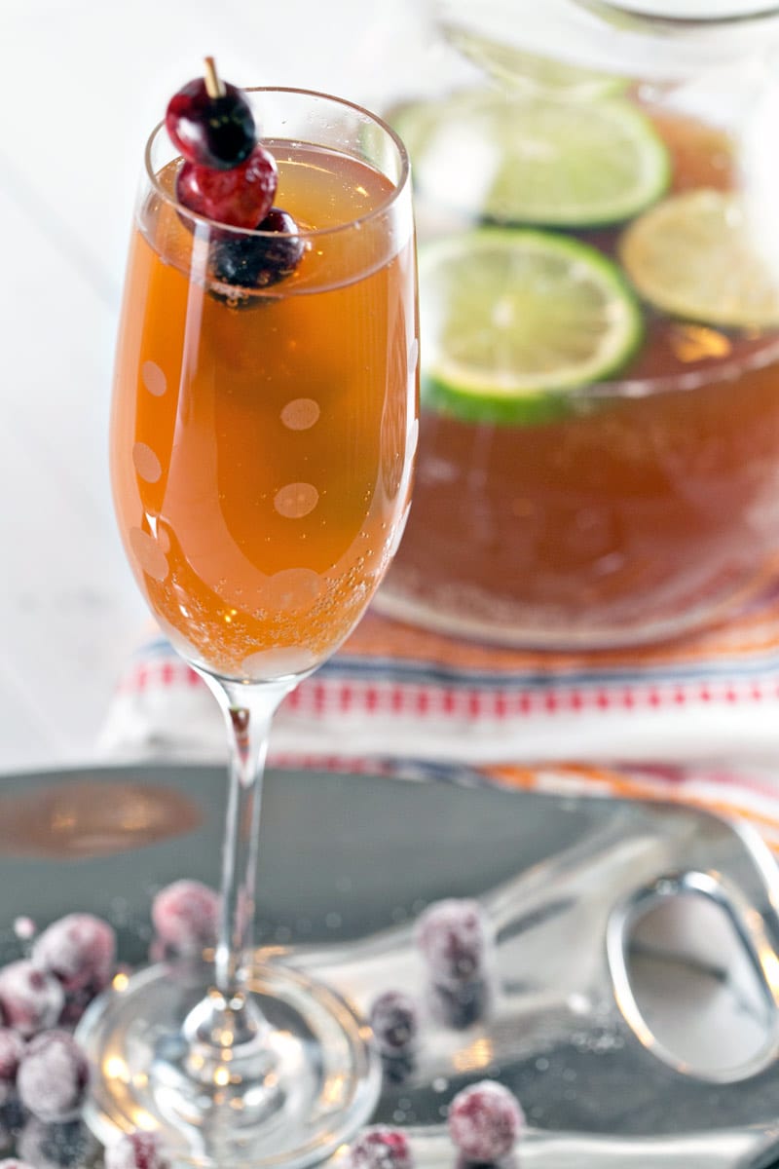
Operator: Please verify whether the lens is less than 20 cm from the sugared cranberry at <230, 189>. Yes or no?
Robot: no
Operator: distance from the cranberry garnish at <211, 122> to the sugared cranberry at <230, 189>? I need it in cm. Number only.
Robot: 1.4
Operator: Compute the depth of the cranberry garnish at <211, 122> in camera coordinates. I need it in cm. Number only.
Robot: 44.7
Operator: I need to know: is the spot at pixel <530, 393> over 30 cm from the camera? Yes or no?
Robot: yes
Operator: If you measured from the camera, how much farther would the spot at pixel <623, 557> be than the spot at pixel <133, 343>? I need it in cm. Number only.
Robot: 19.3
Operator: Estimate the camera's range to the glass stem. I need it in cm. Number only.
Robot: 56.7
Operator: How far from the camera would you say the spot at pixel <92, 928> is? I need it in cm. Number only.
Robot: 59.2
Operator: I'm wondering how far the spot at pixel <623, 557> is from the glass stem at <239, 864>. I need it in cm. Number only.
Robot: 15.6
